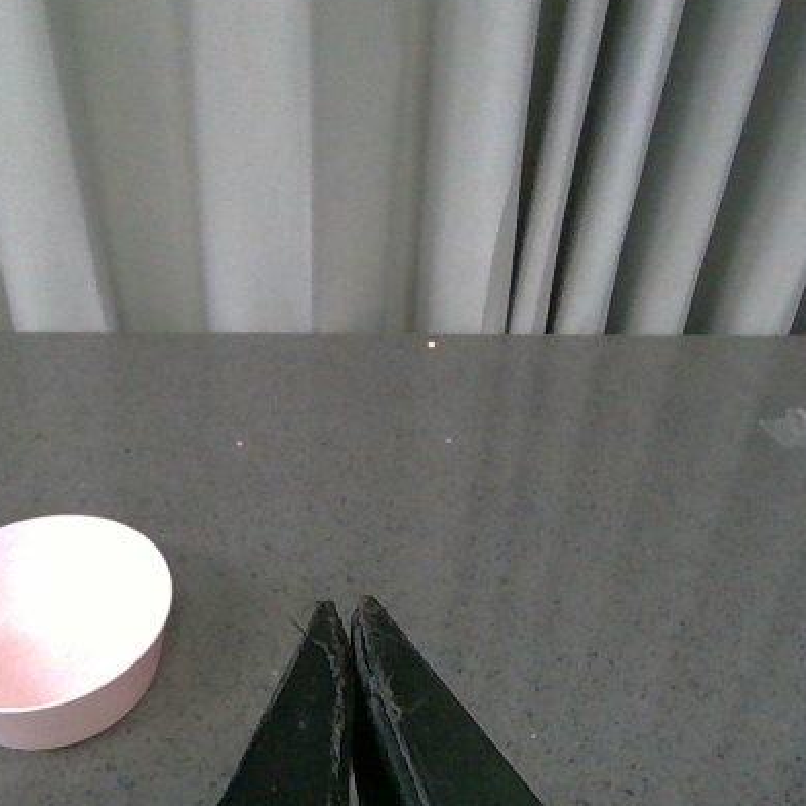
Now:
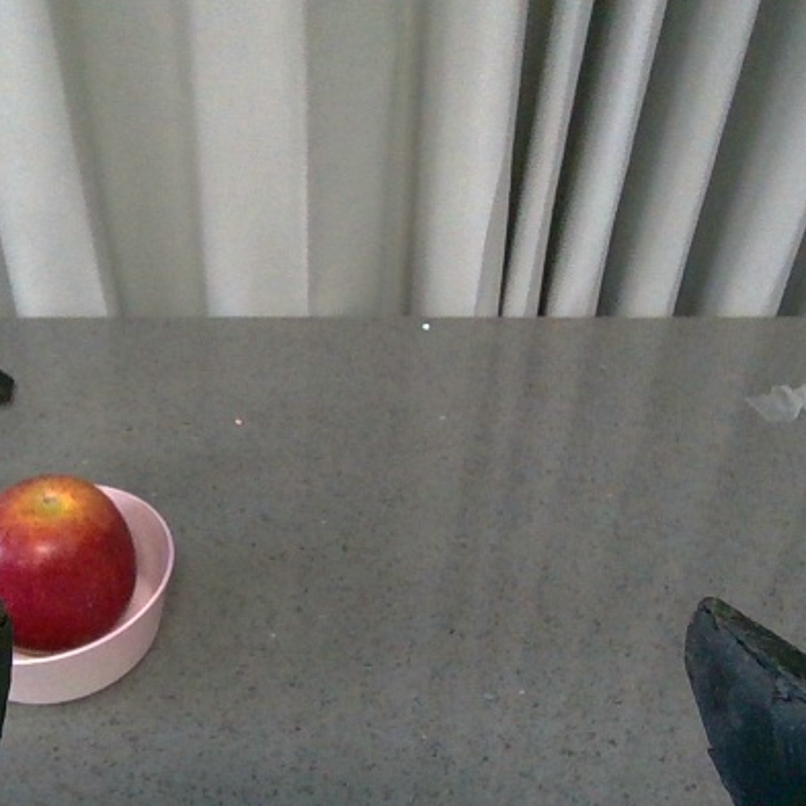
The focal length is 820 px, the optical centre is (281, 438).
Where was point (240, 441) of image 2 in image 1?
[242, 465]
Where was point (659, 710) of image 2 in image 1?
[677, 757]
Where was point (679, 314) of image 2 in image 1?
[690, 332]
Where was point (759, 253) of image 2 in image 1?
[772, 271]
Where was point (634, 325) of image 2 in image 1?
[645, 343]
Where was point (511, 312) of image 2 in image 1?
[519, 330]
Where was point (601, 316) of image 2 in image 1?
[611, 334]
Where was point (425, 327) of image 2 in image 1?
[431, 345]
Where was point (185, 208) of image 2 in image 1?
[186, 221]
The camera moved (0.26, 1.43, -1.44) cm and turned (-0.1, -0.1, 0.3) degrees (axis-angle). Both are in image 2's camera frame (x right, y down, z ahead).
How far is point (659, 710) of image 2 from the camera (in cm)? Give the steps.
Same point in image 1: (677, 757)
Lens distortion: small
Without the rotation = (677, 757) rotated by (0.1, 0.1, -0.3) degrees = (680, 754)
Shift in y = 754 − 710 = 44 px
Pixels from centre = 754 − 438 = 316 px
Depth = (focal length × move down − pixels from centre × move ahead) / shift = (820 × 1.43 − 316 × (-1.44)) / 44 = (1172.6 − (-455.04)) / 44 = 1627.64 / 44 = 37.0 cm
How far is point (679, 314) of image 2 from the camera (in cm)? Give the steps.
Same point in image 1: (690, 332)
Lens distortion: small
Without the rotation = (690, 332) rotated by (0.1, 0.1, -0.3) degrees = (691, 328)
Shift in y = 328 − 314 = 14 px
Pixels from centre = 328 − 438 = -110 px
Depth = (focal length × move down − pixels from centre × move ahead) / shift = (820 × 1.43 − (-110) × (-1.44)) / 14 = (1172.6 − 158.4) / 14 = 1014.2 / 14 = 72.4 cm
